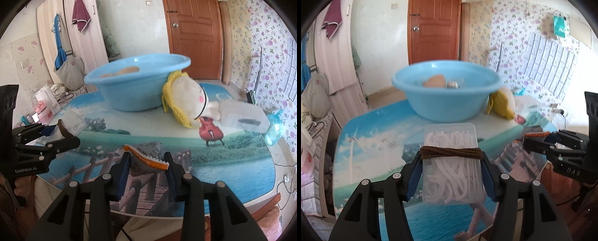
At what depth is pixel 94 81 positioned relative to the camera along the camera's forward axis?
0.535 ft

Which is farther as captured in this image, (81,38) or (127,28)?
(127,28)

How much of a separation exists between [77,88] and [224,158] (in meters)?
1.087

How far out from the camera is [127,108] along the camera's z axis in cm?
22.5

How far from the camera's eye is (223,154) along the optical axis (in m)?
0.133

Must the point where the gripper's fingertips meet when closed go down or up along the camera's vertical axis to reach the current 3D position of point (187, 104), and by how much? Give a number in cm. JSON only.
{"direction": "up", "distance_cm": 6.6}

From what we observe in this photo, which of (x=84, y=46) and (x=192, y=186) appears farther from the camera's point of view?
(x=84, y=46)

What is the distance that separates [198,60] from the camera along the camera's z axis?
138.0 centimetres

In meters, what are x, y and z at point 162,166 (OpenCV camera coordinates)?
(0.013, 0.034, 0.090)

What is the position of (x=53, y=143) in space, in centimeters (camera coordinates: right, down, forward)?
(-11.4, 2.3, 10.4)

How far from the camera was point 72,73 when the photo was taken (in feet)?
2.424

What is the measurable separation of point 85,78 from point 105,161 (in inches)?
6.56

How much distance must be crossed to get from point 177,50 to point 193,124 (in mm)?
1584

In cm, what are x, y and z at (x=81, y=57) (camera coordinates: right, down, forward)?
(-57.7, -60.4, 75.4)

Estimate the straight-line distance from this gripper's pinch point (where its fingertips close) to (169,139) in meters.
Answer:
0.056

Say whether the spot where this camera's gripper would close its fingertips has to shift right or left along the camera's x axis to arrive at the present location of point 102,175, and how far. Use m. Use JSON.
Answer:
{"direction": "left", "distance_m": 0.034}

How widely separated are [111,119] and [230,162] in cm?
23.2

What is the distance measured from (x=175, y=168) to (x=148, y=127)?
0.120m

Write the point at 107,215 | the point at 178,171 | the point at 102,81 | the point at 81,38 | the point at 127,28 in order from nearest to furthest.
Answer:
the point at 107,215, the point at 178,171, the point at 102,81, the point at 81,38, the point at 127,28

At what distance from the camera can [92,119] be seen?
0.811ft

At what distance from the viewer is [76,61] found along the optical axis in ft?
2.412

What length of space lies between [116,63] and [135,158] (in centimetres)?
31.8

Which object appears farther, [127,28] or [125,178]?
[127,28]

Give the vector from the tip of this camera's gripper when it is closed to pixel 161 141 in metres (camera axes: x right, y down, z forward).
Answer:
(0.022, -0.012, 0.042)

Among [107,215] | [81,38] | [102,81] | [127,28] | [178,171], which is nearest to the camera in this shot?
[107,215]

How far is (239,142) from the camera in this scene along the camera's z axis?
14.0 centimetres

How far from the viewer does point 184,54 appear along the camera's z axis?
1.341 m
